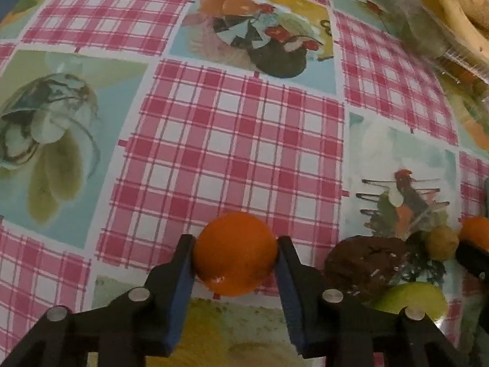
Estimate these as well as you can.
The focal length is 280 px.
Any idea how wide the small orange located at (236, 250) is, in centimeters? Approx. 3.2 centimeters.
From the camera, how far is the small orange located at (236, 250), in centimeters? Approx. 9.5 centimeters.
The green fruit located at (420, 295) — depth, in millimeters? Approx. 104 millimeters.
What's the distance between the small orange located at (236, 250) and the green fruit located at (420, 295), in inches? Approx. 3.9 inches.
